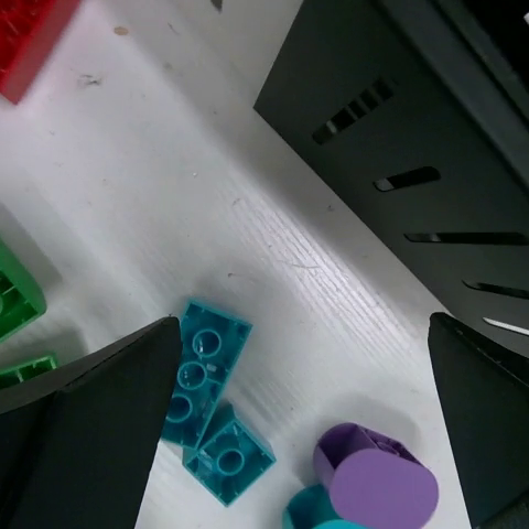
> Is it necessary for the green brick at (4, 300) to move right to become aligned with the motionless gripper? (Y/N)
Y
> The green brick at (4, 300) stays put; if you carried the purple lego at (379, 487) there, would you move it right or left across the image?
left
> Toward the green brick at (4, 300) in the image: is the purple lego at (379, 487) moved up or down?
up
